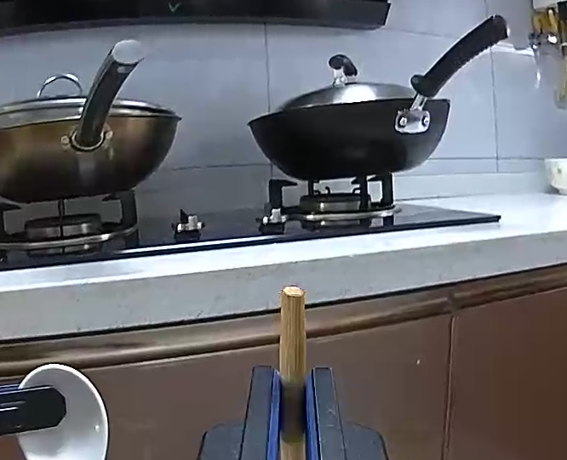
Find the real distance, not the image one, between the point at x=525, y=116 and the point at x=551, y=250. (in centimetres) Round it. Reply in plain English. The real-world distance between the point at x=525, y=116 and the point at x=551, y=250 is approximately 84 cm.
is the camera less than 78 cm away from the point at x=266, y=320 yes
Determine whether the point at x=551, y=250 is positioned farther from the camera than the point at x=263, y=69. no
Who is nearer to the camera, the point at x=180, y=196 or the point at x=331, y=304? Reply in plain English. Comparing how far the point at x=180, y=196 and the point at x=331, y=304 are from the camera, the nearer is the point at x=331, y=304.
